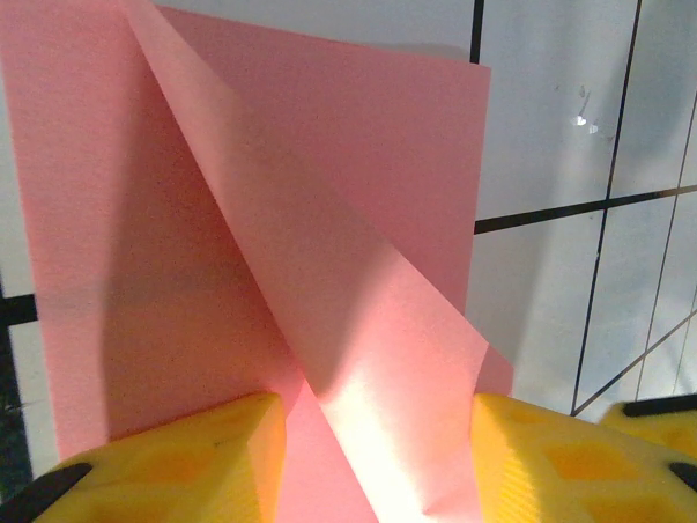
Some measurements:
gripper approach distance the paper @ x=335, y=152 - 2.1 cm
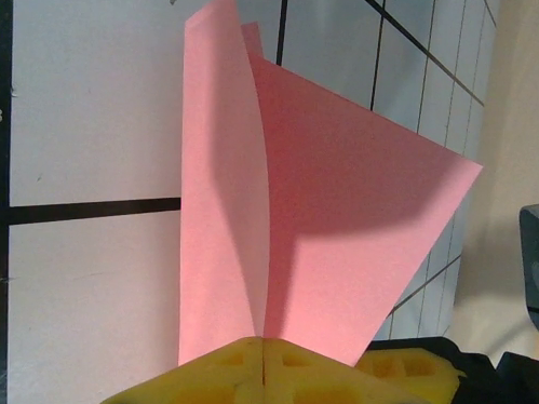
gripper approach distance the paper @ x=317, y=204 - 4.4 cm
